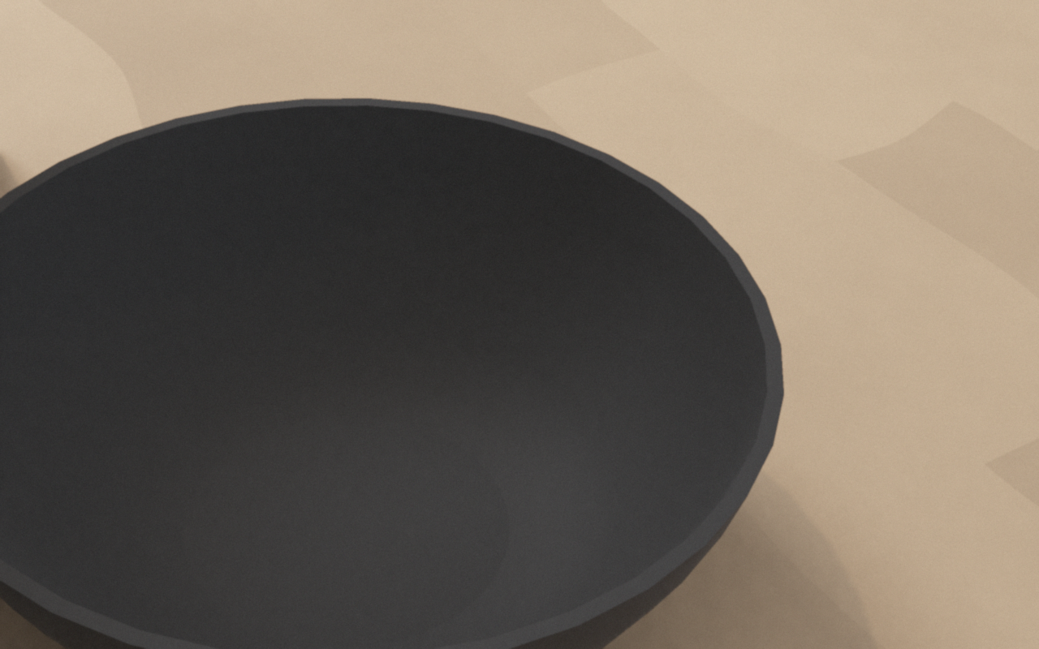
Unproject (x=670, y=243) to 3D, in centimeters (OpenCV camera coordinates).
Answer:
(3.0, -1.6, 36.2)

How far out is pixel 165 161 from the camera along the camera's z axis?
0.374 meters

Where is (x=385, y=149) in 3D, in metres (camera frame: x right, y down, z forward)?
(-0.029, -0.038, 0.387)

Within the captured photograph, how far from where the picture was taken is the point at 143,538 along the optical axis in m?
0.347

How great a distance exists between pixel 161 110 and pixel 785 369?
0.183m

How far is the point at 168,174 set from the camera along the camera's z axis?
0.376 metres

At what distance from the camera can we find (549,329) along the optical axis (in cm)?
38.1

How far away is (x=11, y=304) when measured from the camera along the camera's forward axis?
350mm

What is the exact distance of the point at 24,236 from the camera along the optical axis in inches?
13.91

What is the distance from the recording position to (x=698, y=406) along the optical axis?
346 mm

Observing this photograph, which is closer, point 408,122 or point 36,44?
point 408,122

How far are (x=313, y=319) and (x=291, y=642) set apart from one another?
0.084m

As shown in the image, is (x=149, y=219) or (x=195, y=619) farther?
(x=149, y=219)

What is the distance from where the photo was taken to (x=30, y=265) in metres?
0.355

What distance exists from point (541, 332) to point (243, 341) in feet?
0.210

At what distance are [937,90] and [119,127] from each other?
225 mm

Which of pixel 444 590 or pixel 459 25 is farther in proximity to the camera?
pixel 459 25

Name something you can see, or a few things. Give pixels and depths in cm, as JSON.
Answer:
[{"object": "bowl", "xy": [366, 384], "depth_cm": 38.6}]
